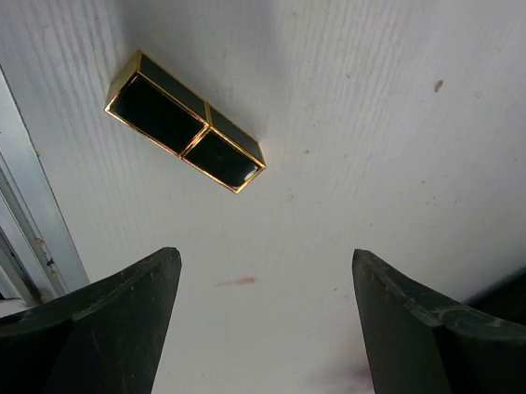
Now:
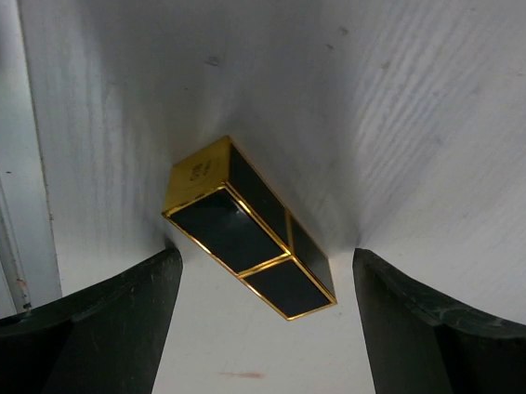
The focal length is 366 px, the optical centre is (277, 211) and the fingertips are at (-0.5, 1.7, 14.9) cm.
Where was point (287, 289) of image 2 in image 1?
[222, 160]
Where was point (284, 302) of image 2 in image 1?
[225, 174]
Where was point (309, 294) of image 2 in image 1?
[240, 161]
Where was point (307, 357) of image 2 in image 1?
[284, 249]
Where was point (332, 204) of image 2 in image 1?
[238, 90]
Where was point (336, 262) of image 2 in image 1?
[266, 144]
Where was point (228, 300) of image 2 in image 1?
[195, 202]
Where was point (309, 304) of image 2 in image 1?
[244, 171]
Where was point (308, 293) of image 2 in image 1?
[239, 161]
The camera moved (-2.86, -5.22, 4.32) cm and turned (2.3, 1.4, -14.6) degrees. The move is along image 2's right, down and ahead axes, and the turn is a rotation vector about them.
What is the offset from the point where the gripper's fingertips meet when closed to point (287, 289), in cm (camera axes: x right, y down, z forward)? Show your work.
Match in image 1: (222, 160)
Lens distortion: small
Corrected for the turn = (222, 160) rotated by (-2.3, -1.4, 14.6) degrees = (226, 161)
Parallax in y = 161 - 289 = -128 px
Pixels from centre = 161 - 211 = -50 px
Depth = (focal length * move down - pixels from centre * move ahead) / parallax = (366 * (-5.22) - (-50) * 4.32) / (-128) = (-1910.52 - (-216)) / (-128) = -1694.52 / (-128) = 13.2 cm
Right of the camera = (x - centre x) * depth / focal length = (287 - 277) * 13.2 / 366 = 0.4 cm
Down from the camera = (y - centre y) * depth / focal length = (289 - 211) * 13.2 / 366 = 2.8 cm
From the fingertips = (right, down, depth) - fingertips = (0.4, 2.8, 13.2) - (-0.5, 1.7, 14.9) = (0.9, 1.1, -1.7) cm
Between the fingers? yes
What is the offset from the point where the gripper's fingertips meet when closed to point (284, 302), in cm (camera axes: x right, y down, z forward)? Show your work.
Match in image 1: (225, 174)
Lens distortion: small
Corrected for the turn = (225, 174) rotated by (-2.3, -1.4, 14.6) degrees = (225, 176)
Parallax in y = 176 - 302 = -126 px
Pixels from centre = 176 - 211 = -35 px
Depth = (focal length * move down - pixels from centre * move ahead) / parallax = (366 * (-5.22) - (-35) * 4.32) / (-126) = (-1910.52 - (-151.2)) / (-126) = -1759.32 / (-126) = 14.0 cm
Right of the camera = (x - centre x) * depth / focal length = (284 - 277) * 14.0 / 366 = 0.3 cm
Down from the camera = (y - centre y) * depth / focal length = (302 - 211) * 14.0 / 366 = 3.5 cm
From the fingertips = (right, down, depth) - fingertips = (0.3, 3.5, 14.0) - (-0.5, 1.7, 14.9) = (0.8, 1.8, -0.9) cm
Between the fingers? yes
